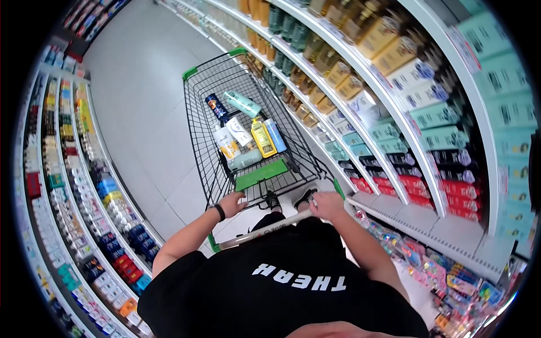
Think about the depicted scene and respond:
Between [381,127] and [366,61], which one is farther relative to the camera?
[381,127]

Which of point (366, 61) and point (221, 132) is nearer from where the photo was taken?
point (366, 61)

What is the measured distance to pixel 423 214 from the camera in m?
0.65

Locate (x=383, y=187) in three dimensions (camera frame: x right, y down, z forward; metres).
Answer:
(0.721, 0.098, 1.036)

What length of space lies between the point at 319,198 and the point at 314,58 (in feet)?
2.00

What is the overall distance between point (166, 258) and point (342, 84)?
0.88m

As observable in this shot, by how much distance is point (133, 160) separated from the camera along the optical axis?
4.805 ft

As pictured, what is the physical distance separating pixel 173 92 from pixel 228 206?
164.2cm

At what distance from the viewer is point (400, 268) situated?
83.6 cm

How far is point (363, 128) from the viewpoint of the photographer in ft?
2.47

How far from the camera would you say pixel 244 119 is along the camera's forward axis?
101.6 cm

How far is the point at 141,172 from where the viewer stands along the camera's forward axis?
1.47 m

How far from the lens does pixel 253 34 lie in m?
0.80

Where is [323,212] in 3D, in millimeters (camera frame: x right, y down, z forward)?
(146, 132, 544)

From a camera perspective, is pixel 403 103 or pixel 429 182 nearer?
pixel 403 103

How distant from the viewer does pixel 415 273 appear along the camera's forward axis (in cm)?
64.7

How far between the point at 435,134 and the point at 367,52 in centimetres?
34.8

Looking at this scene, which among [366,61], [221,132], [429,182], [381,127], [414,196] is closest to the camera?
[366,61]

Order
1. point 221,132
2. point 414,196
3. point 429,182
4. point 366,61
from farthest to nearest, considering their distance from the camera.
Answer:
point 221,132 > point 414,196 > point 429,182 > point 366,61

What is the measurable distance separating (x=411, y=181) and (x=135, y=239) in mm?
2154

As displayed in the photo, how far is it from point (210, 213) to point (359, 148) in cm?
89.5

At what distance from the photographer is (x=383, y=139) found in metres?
0.67

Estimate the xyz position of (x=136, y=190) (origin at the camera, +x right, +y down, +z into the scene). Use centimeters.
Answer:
(-162.5, 19.9, 147.4)
